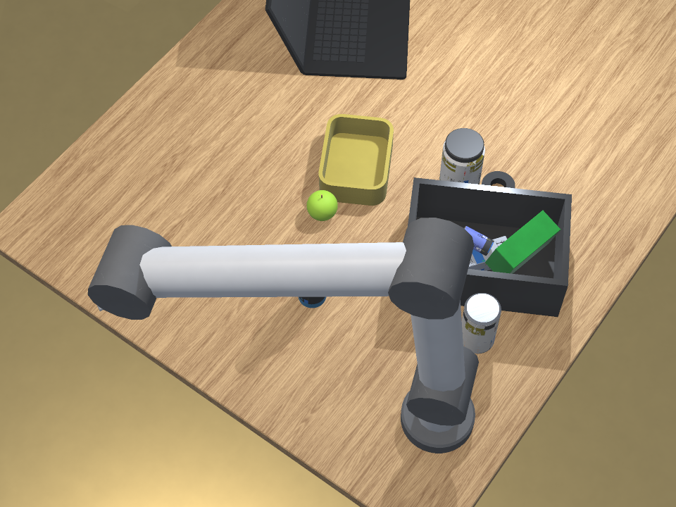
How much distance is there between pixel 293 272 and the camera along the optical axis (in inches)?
66.50

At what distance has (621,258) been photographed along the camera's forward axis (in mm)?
2285

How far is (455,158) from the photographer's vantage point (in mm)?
2237

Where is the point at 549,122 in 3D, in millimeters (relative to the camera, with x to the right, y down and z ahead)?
(442, -275, 2457)

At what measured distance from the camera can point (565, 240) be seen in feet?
7.11

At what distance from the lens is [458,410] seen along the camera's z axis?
192.4cm

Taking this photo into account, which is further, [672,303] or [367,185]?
[672,303]

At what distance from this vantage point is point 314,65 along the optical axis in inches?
99.47

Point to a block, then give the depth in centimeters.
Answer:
(523, 244), 217.2 centimeters

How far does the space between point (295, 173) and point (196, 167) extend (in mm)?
204

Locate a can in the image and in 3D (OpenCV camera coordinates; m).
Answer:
(480, 322), at (0.252, 0.121, 2.080)

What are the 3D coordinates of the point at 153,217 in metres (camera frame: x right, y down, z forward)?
(-0.367, -0.072, 2.345)

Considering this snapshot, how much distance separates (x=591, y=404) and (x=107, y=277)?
153.2 centimetres

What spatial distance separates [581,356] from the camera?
2.95 m

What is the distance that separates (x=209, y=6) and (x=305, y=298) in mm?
1622

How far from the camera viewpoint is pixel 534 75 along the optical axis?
2.52 m

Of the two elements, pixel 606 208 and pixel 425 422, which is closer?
pixel 425 422

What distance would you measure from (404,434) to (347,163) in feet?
1.97

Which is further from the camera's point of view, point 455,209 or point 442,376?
point 455,209
